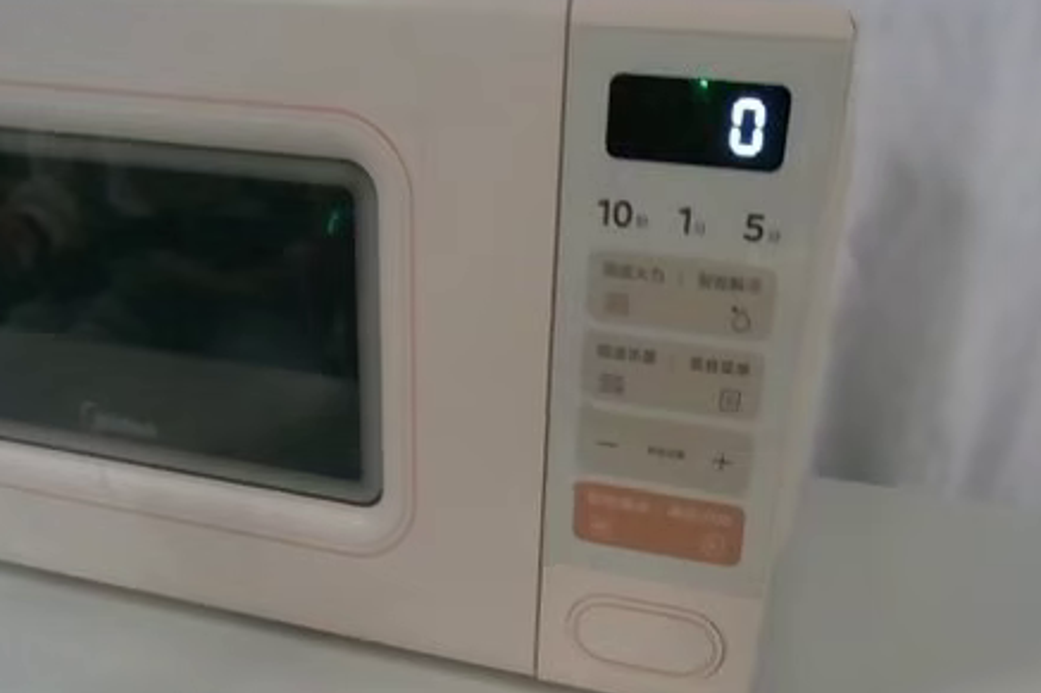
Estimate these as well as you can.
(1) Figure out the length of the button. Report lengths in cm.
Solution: 5.7
